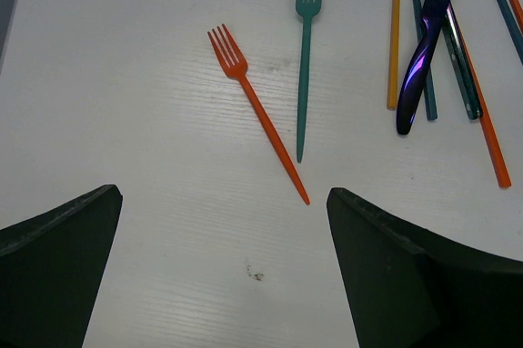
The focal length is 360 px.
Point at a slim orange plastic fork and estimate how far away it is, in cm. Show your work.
Pixel: (233, 62)
Endpoints: (216, 28), (296, 189)
Size in pixels = sqrt((296 - 216)^2 + (189 - 28)^2) = 180 px
True size ≈ 16.6 cm
Distance from the camera = focal length * true size / size in pixels = 360 * 16.6 / 180 = 33.2 cm
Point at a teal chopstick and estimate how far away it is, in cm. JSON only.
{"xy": [514, 32], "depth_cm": 30.4}
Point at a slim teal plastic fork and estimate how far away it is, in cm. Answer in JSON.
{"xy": [307, 4], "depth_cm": 31.5}
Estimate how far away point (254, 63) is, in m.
0.325
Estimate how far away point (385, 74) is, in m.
0.312
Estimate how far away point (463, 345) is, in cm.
6.4
